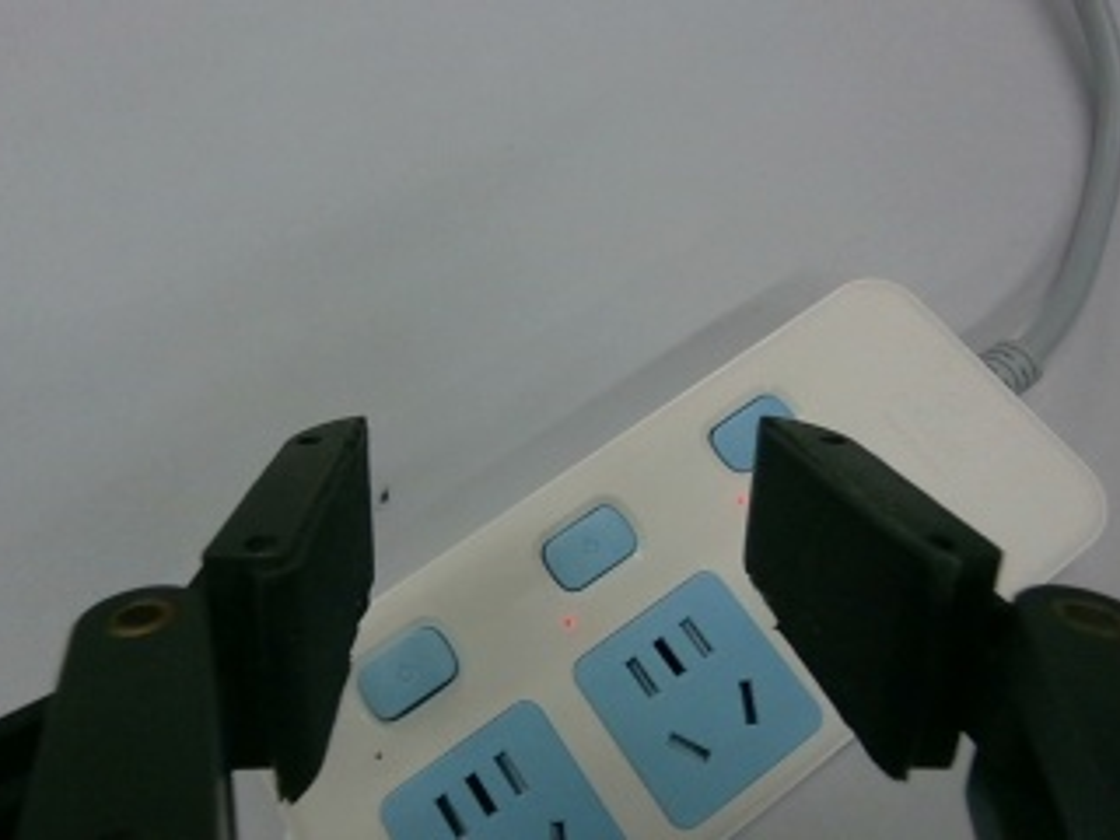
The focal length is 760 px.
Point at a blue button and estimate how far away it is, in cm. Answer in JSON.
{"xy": [589, 547], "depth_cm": 15.0}
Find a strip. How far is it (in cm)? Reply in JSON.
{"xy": [918, 369], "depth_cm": 16.0}
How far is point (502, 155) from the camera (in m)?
0.22
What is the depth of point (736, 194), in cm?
21.5
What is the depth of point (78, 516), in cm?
18.8
